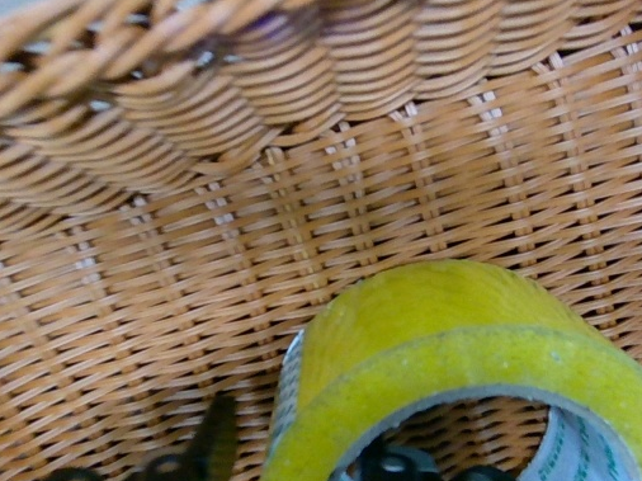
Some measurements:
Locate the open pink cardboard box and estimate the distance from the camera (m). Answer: I don't see any open pink cardboard box in this image.
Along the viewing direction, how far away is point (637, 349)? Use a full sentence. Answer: Relative to the camera, point (637, 349) sits at a depth of 0.164 metres.
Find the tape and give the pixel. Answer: (471, 335)
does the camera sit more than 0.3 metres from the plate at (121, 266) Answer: I'd need a view that shows the plate, and this one doesn't.
